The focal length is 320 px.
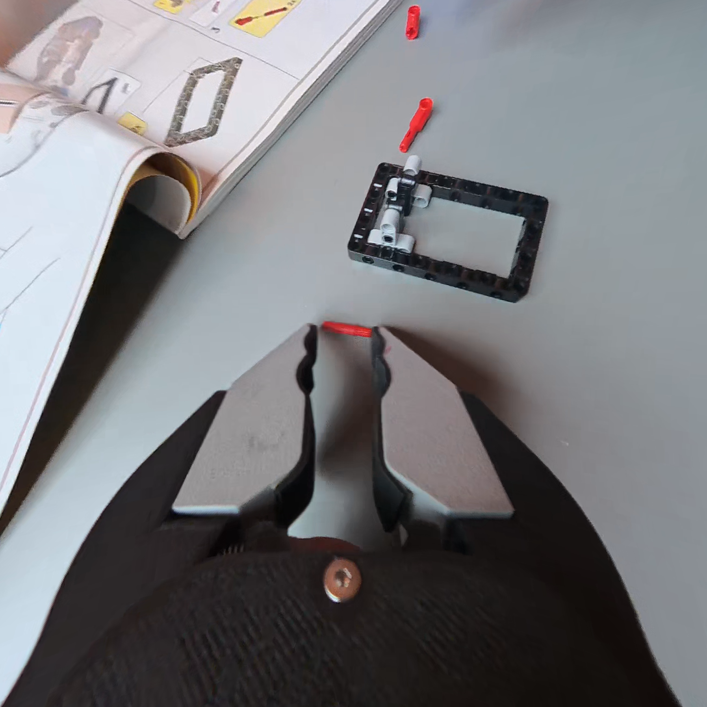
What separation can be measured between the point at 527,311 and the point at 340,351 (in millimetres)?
92

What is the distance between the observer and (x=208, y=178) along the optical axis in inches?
6.98

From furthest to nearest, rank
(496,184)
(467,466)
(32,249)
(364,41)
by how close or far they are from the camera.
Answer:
1. (364,41)
2. (496,184)
3. (32,249)
4. (467,466)

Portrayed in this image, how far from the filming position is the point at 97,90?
0.200 meters

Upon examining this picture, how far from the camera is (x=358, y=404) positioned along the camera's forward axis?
147 mm

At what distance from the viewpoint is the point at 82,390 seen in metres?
0.155

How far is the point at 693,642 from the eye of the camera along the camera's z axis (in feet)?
0.388

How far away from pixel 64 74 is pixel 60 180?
0.137m

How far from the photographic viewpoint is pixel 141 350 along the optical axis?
159 mm

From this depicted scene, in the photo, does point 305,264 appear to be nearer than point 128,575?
No

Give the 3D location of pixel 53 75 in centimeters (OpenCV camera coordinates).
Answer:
(-19.6, -18.2, 20.7)

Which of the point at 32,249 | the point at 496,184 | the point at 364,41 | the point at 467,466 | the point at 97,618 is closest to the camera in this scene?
the point at 97,618

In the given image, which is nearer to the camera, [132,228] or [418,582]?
[418,582]

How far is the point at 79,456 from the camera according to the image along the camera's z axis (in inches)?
5.76

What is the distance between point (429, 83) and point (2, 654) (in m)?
0.351

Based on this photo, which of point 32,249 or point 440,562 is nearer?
point 440,562

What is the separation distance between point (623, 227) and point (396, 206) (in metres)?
0.116

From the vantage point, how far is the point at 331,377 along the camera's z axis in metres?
0.151

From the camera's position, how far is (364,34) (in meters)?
0.203

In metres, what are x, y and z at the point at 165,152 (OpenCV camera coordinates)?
(-0.083, -0.088, 0.139)

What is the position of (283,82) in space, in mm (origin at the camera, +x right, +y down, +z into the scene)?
(-42, -163, 194)

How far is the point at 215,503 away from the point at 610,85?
278 mm

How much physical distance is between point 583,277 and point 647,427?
7.3 cm
